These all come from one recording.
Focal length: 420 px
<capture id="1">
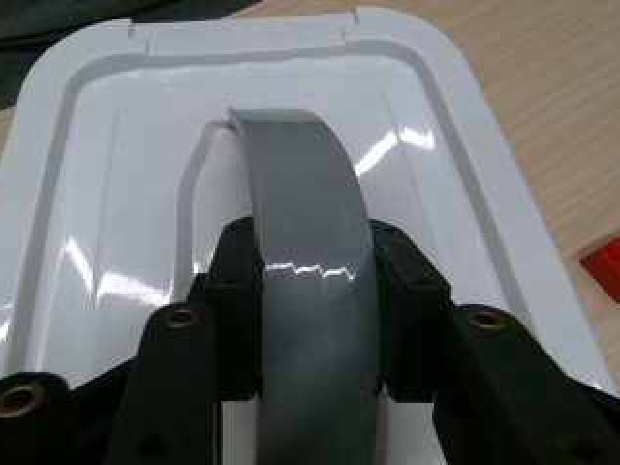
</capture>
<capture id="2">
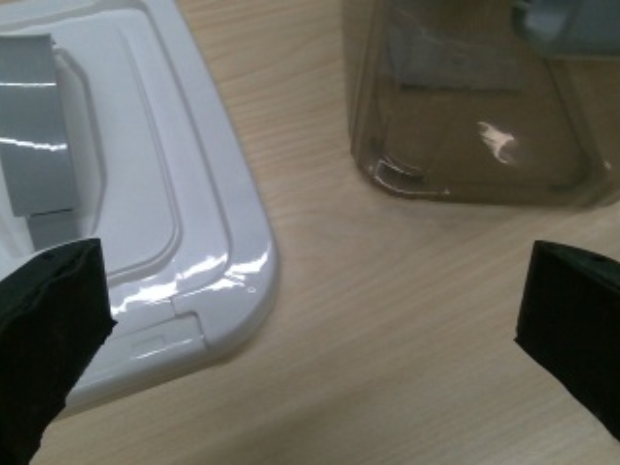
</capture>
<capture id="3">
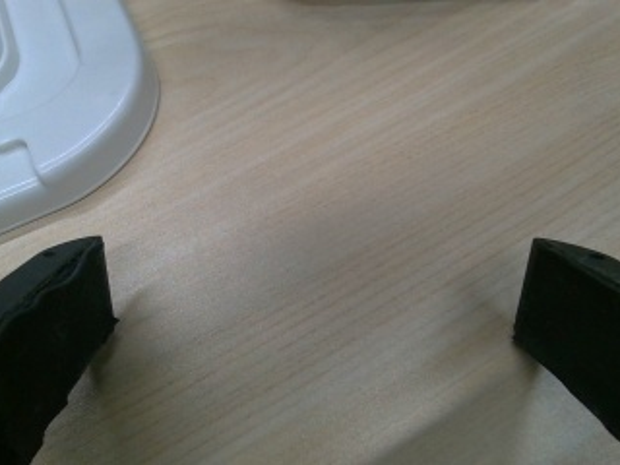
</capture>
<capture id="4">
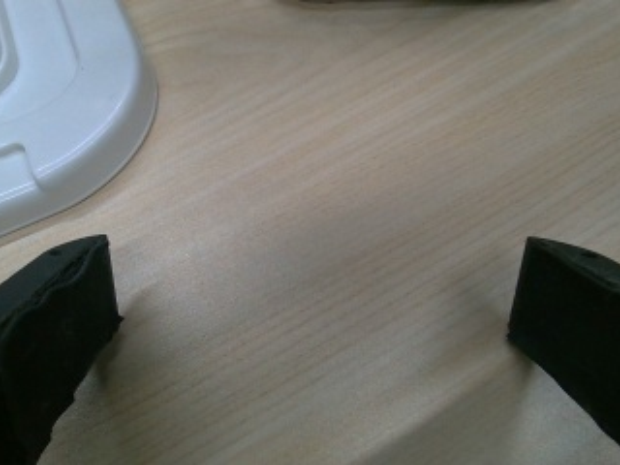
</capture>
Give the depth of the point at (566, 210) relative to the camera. around 11.9 cm
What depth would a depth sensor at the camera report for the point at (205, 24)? around 14.2 cm
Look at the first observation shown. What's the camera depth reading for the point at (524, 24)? around 37.7 cm
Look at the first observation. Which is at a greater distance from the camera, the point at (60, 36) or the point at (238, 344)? the point at (60, 36)
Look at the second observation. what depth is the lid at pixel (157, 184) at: around 17.6 cm
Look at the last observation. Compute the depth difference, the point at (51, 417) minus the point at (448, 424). around -3.0 cm
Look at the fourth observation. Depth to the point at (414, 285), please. around 10.6 cm
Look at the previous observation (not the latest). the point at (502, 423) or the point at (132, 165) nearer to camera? the point at (502, 423)
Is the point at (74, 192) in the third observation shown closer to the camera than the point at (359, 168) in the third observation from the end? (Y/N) Y
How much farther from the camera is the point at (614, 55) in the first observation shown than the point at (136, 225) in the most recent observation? 25.6 cm
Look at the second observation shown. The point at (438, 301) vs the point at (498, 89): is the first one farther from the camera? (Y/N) N
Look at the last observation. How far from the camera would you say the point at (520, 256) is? around 11.2 cm
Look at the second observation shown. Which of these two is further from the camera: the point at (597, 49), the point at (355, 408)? the point at (355, 408)
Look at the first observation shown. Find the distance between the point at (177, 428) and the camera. around 4.8 cm
